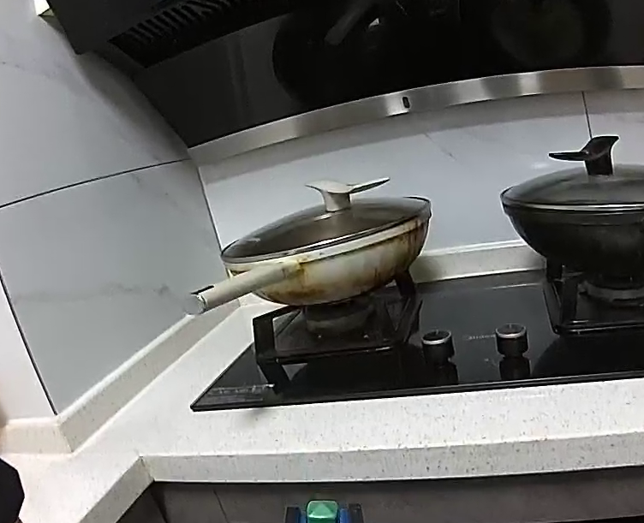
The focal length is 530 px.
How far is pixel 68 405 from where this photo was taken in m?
0.675

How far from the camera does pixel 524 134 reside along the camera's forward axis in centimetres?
92.7

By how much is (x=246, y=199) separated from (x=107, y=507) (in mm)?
729

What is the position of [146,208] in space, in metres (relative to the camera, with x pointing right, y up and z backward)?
(-0.318, 0.108, -0.940)

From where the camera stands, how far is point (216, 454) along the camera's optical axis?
56.3 cm

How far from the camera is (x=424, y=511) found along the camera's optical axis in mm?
511

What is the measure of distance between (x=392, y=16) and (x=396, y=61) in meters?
0.085

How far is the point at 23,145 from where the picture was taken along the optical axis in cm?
68.1

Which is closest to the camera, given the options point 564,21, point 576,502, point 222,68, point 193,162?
point 576,502

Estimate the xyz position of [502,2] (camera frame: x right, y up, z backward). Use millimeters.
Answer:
(277, 432, -747)

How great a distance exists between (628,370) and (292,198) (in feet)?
2.452

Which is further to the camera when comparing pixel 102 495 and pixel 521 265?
pixel 521 265

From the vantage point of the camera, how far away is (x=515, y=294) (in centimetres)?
82.1

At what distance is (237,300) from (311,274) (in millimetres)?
517

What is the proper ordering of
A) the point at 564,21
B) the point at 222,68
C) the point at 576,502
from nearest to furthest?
the point at 576,502 < the point at 564,21 < the point at 222,68

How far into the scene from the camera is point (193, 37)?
0.851 meters

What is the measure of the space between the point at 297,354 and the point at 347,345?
0.242 ft

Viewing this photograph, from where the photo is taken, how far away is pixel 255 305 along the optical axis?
3.778 feet

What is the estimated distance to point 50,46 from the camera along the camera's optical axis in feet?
2.470

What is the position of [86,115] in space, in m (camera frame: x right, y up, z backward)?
(-0.391, 0.266, -0.821)

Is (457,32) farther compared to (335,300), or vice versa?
(457,32)

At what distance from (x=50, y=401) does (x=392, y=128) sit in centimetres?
75.4

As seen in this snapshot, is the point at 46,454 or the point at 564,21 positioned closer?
the point at 46,454
